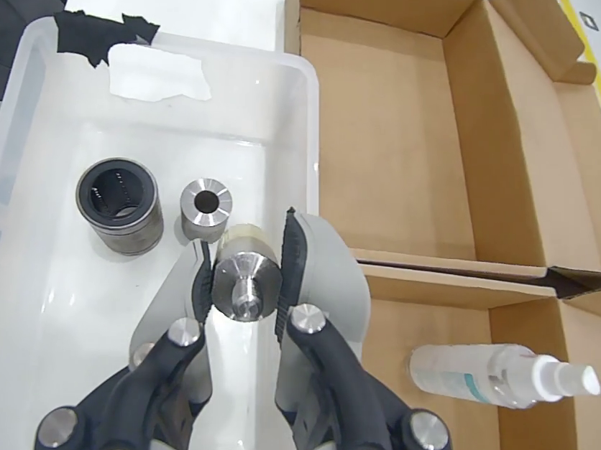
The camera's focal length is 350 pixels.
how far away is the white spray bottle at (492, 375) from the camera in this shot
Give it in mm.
The z-distance from the camera to the white spray bottle at (492, 375) is 212 millimetres.
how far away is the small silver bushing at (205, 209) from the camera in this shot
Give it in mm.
The z-distance from the camera to the small silver bushing at (205, 209) is 267 millimetres.
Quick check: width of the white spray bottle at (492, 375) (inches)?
The real-world width of the white spray bottle at (492, 375) is close to 1.6 inches.
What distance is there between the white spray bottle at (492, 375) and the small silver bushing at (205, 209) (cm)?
The vector from the white spray bottle at (492, 375) to the small silver bushing at (205, 209) has a length of 22.7 centimetres.
